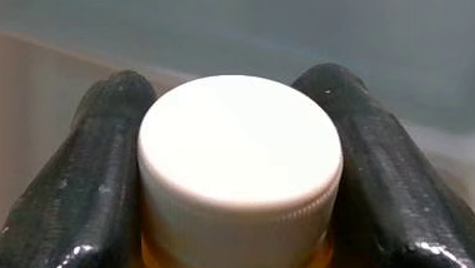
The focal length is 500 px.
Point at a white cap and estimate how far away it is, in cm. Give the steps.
Location: (240, 153)
Edge pixels: (143, 184), (336, 184)
Apparent span = 336 - 143 = 193 px
Physical span ~ 2.5 cm
Depth = focal length * physical span / apparent span = 500 * 2.5 / 193 = 6.5 cm
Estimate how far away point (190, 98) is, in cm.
7.7
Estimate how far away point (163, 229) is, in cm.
6.6
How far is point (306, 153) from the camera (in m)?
0.066
